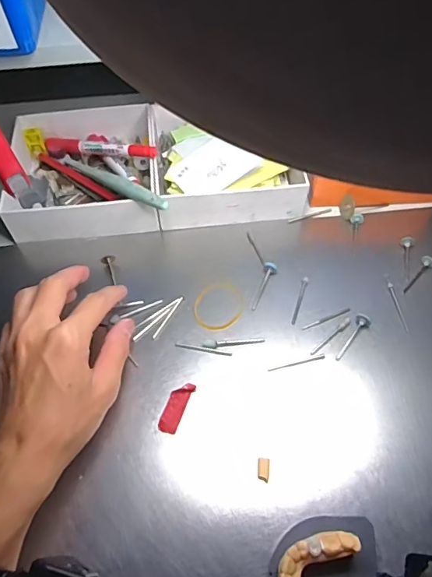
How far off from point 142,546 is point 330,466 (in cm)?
12.9

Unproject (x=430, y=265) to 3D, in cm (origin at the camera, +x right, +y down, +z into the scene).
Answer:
(17.7, -1.8, 39.4)

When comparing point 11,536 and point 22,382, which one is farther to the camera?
point 22,382

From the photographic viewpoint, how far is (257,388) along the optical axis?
0.338m

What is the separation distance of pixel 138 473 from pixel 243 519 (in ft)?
0.243

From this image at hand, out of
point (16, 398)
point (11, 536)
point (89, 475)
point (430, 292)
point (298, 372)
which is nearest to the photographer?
point (11, 536)

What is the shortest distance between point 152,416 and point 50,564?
0.368 ft

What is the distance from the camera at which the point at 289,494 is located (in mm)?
297

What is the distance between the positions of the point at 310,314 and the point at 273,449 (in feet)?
0.369

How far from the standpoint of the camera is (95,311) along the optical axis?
12.06 inches

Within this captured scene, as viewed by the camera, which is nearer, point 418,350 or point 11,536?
point 11,536

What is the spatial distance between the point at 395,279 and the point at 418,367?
78 millimetres

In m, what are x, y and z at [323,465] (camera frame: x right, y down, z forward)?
(0.071, 0.116, 0.305)

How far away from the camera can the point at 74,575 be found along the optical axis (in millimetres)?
241

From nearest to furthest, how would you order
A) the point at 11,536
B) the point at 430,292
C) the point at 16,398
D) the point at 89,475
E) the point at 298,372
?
the point at 11,536 → the point at 16,398 → the point at 89,475 → the point at 298,372 → the point at 430,292

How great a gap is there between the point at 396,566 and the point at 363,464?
0.196ft

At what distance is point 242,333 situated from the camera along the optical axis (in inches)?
14.30

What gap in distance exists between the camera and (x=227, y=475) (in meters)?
0.303

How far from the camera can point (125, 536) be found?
0.283 metres

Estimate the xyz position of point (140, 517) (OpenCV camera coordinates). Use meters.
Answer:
(-0.048, 0.145, 0.290)

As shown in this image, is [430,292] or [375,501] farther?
[430,292]

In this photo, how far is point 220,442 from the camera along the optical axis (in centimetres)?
31.4

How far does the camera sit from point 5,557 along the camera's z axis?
25.0cm
